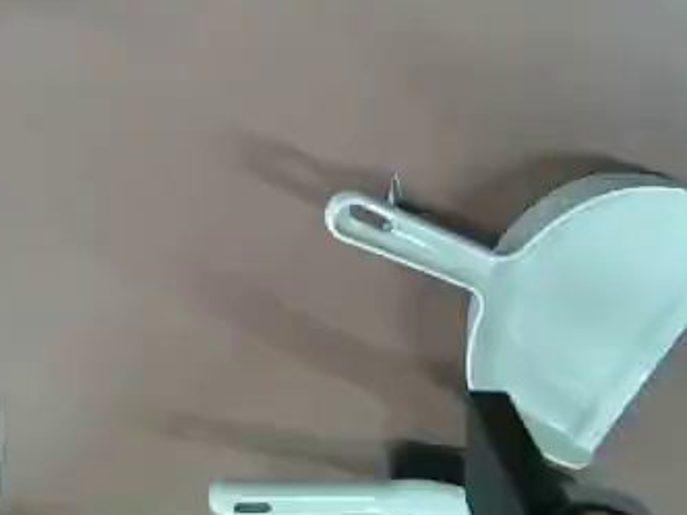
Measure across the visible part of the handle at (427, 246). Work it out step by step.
Actual span ≈ 11.8 cm
Opposite edges: (328, 207), (488, 270)
Span in the image = √((488 - 328)² + (270 - 207)²) = 172 px
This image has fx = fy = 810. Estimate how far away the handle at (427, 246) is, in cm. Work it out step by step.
Distance from the camera = focal length · actual span / span in the image = 810 · 11.8 / 172 = 55.6 cm
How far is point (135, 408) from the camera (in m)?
0.643
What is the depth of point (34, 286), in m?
0.622
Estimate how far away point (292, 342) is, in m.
0.616
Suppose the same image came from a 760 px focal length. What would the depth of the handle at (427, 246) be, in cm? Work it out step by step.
Distance from the camera = focal length · actual span / span in the image = 760 · 11.8 / 172 = 52.1 cm
